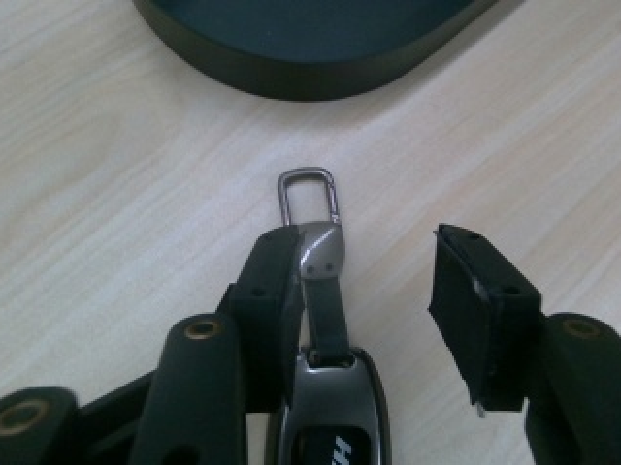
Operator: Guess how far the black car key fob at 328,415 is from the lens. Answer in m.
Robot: 0.132 m.
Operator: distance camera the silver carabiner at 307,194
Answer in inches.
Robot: 6.4 in.
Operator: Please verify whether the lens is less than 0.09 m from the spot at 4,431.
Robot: Yes.
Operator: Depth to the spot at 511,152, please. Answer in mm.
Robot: 170 mm.
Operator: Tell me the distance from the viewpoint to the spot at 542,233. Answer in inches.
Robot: 6.5 in.
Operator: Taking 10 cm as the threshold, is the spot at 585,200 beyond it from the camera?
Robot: Yes.
